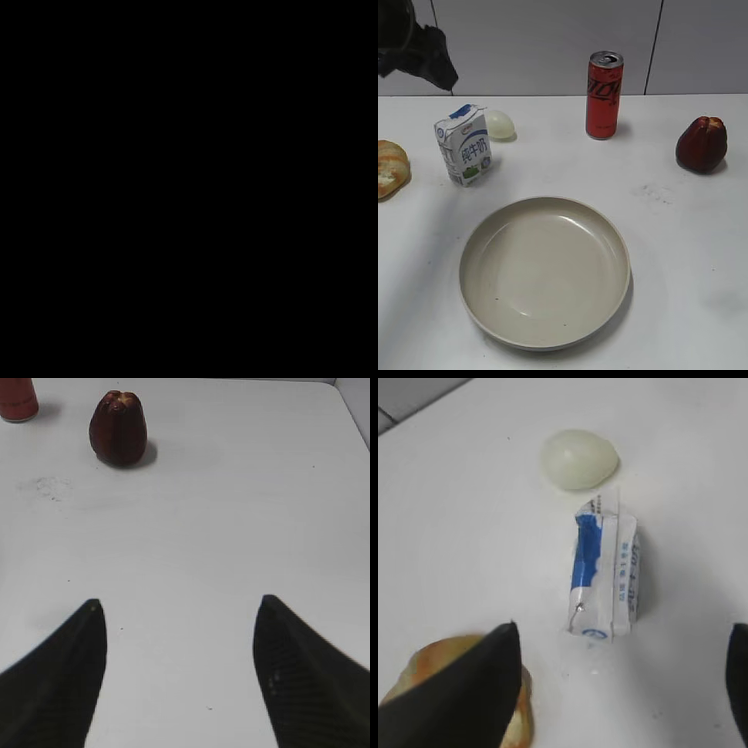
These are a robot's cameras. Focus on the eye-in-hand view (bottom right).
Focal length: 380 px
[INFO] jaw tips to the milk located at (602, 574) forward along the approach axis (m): 0.083
